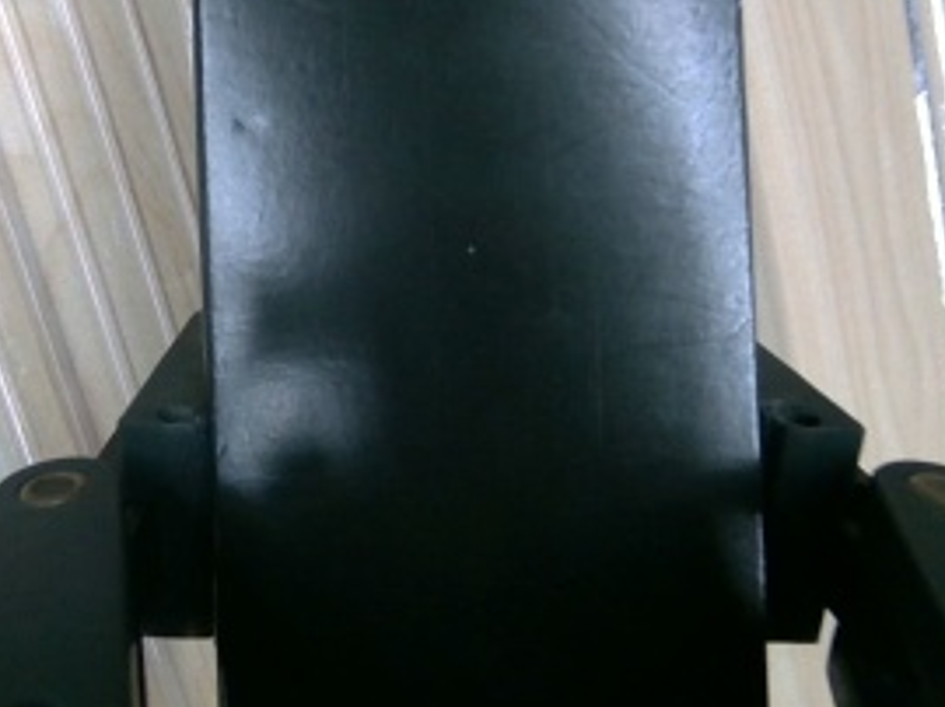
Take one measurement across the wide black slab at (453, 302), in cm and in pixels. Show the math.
Actual size ≈ 5.1 cm
Opposite edges: (208, 311), (750, 293)
Size in the image = √((750 − 208)² + (311 − 293)²) = 542 px
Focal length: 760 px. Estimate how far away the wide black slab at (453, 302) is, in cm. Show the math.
Distance = focal length × actual size ÷ size in the image = 760 × 5.1 ÷ 542 = 7.2 cm
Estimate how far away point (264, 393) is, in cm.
7.1
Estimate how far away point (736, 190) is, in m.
0.072
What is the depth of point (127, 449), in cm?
7.3
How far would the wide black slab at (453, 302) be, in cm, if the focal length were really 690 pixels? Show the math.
Distance = focal length × actual size ÷ size in the image = 690 × 5.1 ÷ 542 = 6.5 cm
